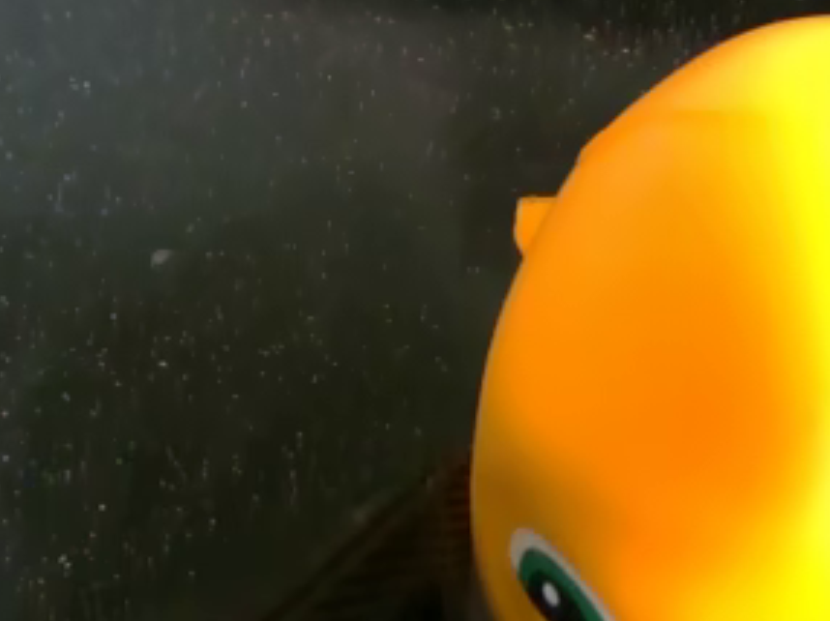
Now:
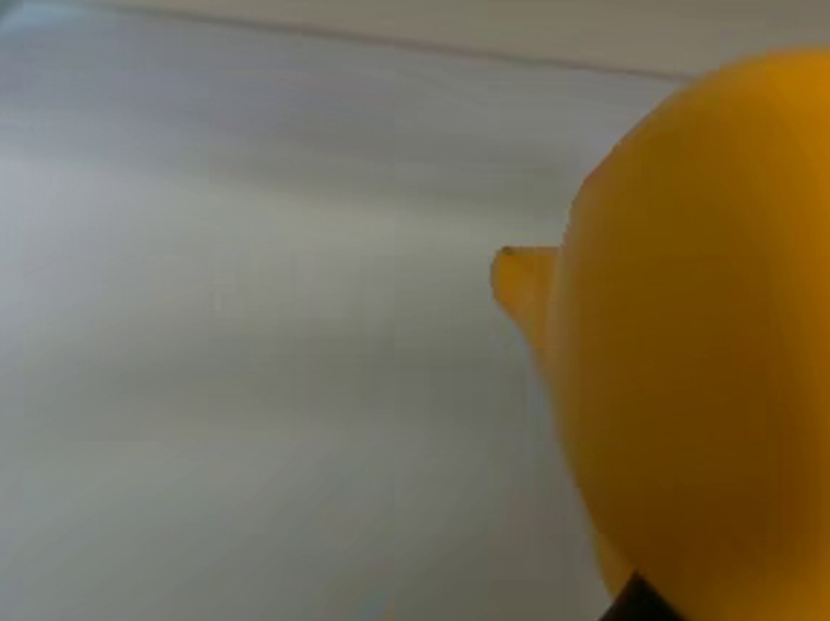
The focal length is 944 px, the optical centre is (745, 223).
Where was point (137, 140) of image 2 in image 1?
out of view
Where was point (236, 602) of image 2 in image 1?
out of view
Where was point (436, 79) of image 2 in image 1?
out of view
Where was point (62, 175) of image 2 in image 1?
out of view
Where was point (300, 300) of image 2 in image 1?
out of view
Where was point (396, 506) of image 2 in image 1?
out of view
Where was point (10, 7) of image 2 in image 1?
out of view
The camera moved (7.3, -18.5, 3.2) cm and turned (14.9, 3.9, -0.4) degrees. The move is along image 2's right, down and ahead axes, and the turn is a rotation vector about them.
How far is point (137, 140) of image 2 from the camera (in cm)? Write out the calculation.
Same point in image 1: out of view, so can't triangulate
Estimated depth ≈ 26.2 cm
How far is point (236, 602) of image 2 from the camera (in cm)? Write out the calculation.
Same point in image 1: out of view, so can't triangulate
Estimated depth ≈ 18.8 cm
